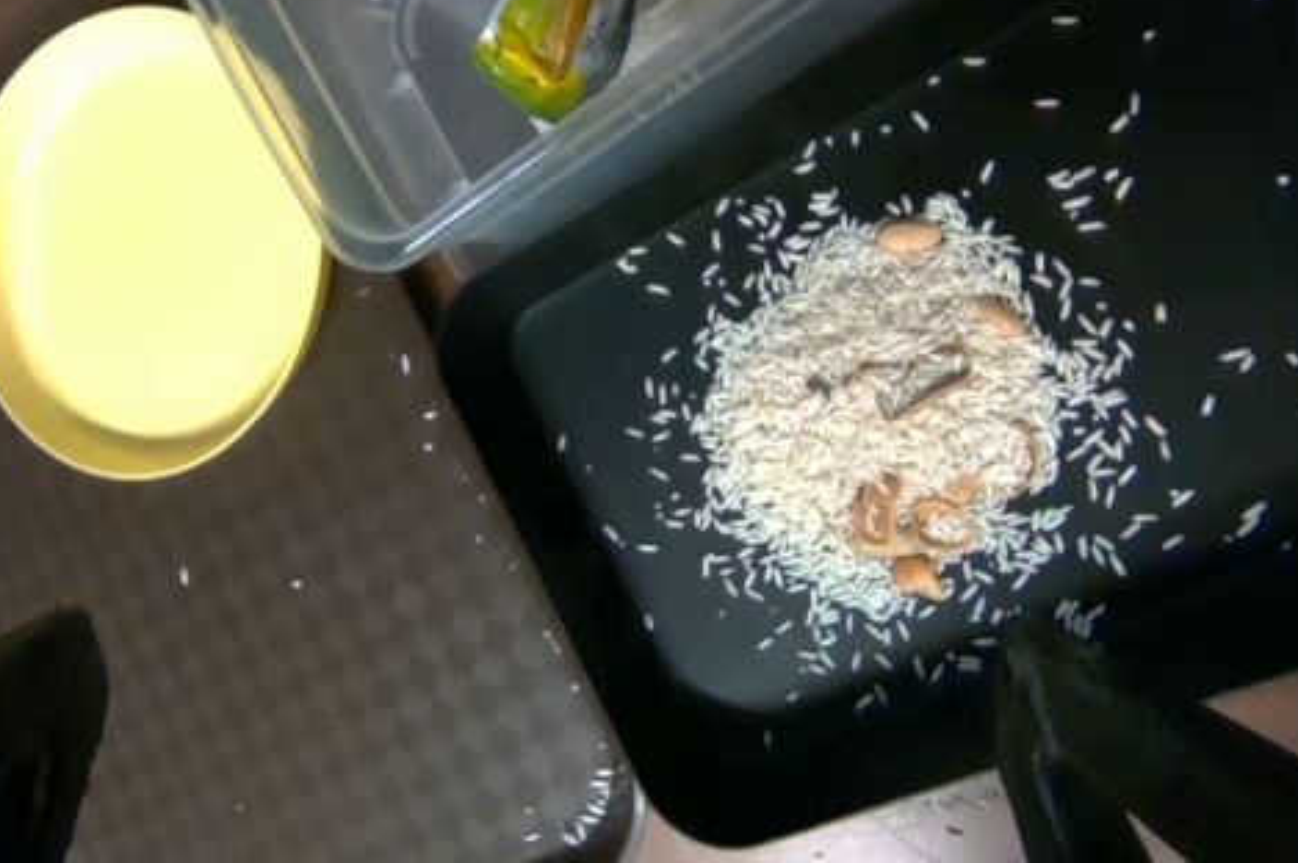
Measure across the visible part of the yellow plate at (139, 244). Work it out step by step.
Physical size ≈ 18.1 cm
Opposite edges: (19, 72), (228, 444)
Size in pixels = √((228 - 19)² + (444 - 72)²) = 427 px
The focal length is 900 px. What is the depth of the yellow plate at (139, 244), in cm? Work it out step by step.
Depth = focal length · physical size / size in pixels = 900 · 18.1 / 427 = 38.1 cm
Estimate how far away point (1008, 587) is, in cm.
26.1
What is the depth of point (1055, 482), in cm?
25.5
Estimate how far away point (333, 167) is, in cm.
24.9
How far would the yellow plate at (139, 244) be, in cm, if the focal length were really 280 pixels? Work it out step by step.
Depth = focal length · physical size / size in pixels = 280 · 18.1 / 427 = 11.9 cm
